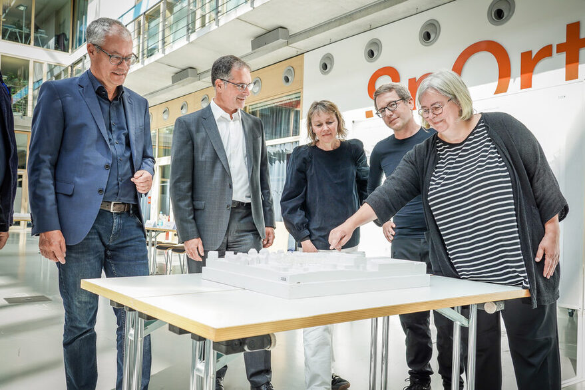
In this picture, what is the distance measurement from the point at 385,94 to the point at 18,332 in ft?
10.1

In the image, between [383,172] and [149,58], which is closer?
[383,172]

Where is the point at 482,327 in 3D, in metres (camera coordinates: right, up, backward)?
(0.70, -0.49, -1.75)

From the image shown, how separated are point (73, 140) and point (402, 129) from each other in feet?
5.11

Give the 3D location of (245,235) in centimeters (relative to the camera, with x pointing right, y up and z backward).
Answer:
(-22, -19, -222)

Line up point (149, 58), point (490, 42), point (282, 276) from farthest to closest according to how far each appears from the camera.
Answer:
point (149, 58) > point (490, 42) > point (282, 276)

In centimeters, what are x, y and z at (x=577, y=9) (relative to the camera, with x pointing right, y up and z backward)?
(249, 162, -412)

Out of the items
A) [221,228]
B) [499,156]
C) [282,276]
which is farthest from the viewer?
[221,228]

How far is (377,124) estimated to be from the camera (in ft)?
19.2

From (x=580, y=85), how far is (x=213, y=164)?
11.0 feet

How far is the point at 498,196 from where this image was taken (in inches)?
63.1

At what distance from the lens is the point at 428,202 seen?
5.93 feet

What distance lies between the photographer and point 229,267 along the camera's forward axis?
1.37 metres

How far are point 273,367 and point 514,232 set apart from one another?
1.80m

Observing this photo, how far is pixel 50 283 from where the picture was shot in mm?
5570

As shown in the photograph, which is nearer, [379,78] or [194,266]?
[194,266]

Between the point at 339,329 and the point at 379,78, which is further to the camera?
the point at 379,78

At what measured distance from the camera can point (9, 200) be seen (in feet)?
5.83

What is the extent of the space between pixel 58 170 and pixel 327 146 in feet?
4.38

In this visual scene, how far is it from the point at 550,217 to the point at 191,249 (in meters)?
1.45

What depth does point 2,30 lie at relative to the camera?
15.5 metres

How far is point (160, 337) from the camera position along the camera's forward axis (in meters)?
3.52

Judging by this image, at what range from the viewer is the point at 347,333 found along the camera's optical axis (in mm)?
3873
